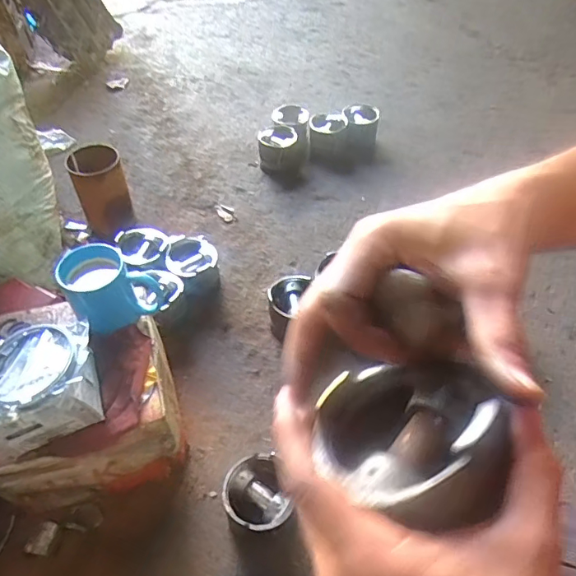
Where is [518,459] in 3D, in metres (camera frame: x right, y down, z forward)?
(0.097, 0.072, 0.204)

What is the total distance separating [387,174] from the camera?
1.189 m

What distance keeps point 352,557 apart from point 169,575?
530 mm

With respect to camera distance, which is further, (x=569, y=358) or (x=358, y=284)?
(x=569, y=358)

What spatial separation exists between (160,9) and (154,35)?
0.238 m

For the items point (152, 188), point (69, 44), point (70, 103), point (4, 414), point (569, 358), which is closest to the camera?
point (4, 414)

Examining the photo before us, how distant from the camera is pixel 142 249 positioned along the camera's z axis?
900 mm

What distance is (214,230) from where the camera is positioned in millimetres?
1043

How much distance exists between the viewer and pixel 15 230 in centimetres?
86.7

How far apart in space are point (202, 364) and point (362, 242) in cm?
62.8

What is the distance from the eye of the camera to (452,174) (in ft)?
4.001

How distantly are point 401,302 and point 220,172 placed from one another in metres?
1.025

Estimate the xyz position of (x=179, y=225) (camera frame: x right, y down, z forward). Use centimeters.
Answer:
(-23.9, -13.9, 106.6)

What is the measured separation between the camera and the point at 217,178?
46.01 inches

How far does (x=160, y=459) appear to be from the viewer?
2.143 feet

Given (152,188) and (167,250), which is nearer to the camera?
(167,250)

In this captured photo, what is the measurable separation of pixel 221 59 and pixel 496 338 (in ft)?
5.339

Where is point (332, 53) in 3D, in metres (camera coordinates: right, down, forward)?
(0.148, -0.790, 1.626)

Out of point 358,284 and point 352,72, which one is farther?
point 352,72

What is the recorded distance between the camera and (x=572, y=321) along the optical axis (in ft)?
2.934

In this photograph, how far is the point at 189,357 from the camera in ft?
2.693

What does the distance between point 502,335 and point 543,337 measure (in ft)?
2.495

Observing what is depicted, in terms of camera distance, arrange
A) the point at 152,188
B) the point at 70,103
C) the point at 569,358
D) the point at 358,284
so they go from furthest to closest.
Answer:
the point at 70,103
the point at 152,188
the point at 569,358
the point at 358,284
